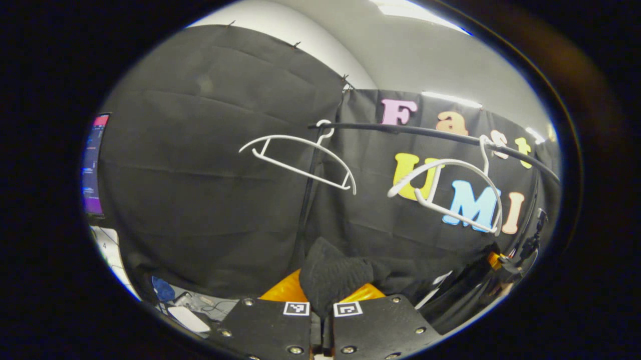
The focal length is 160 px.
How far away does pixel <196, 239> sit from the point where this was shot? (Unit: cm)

58.3 centimetres

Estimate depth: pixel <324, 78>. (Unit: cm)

107.2 centimetres

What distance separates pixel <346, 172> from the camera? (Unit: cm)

110.0 centimetres

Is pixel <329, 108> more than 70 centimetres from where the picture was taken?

Yep

